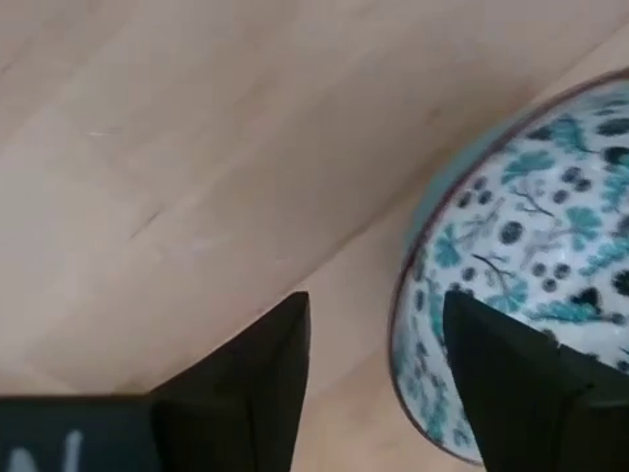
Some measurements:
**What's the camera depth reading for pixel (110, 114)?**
122 mm

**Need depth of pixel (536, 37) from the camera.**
128 mm

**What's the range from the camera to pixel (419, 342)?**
128 mm

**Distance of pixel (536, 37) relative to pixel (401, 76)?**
45 mm

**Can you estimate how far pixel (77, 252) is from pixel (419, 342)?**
111 mm

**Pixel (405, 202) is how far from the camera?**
146 mm

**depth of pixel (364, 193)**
143 mm

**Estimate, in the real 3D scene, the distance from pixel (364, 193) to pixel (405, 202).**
15 mm

